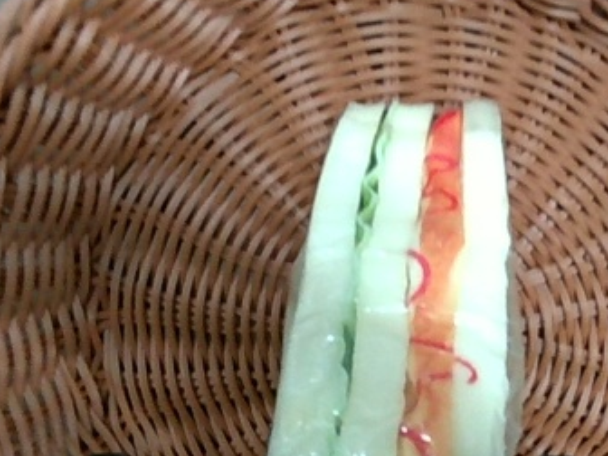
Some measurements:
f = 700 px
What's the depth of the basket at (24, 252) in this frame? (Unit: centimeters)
approx. 22 centimetres

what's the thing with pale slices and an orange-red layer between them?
looks like a sandwich

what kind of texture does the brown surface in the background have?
a woven, wicker-like texture

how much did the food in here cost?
can't tell from the photo

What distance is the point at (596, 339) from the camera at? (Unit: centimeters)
approx. 22 centimetres

